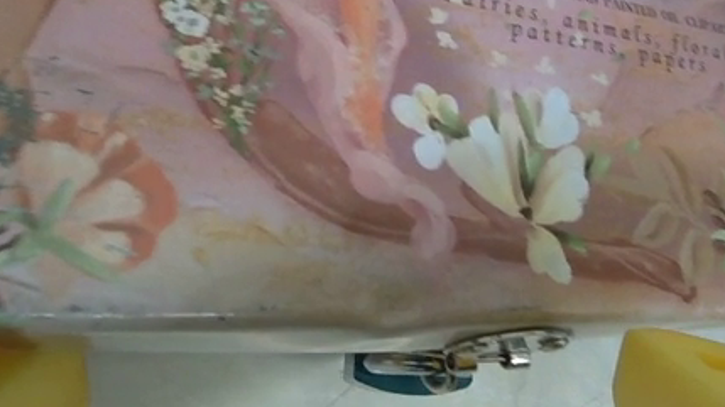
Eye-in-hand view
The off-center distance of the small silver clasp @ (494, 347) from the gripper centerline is 2 cm right.
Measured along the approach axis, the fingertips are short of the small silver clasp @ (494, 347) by 1 cm.
